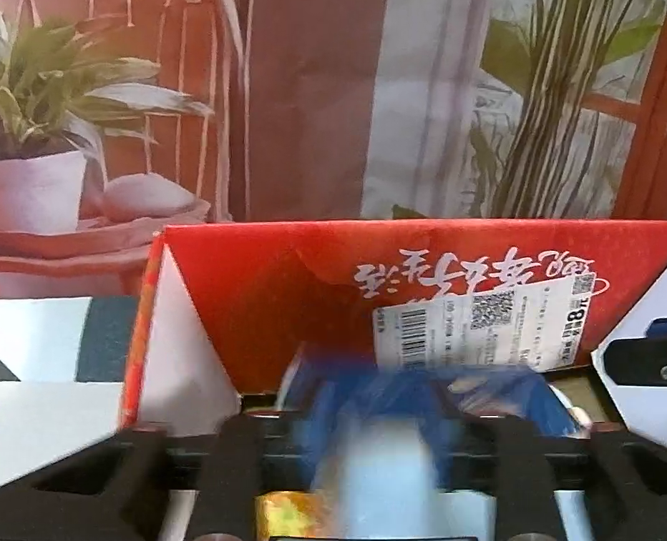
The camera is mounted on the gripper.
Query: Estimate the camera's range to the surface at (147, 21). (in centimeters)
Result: 35.6 centimeters.
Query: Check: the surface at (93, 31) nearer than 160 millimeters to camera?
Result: No.
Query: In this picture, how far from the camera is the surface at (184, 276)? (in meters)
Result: 0.236 meters.
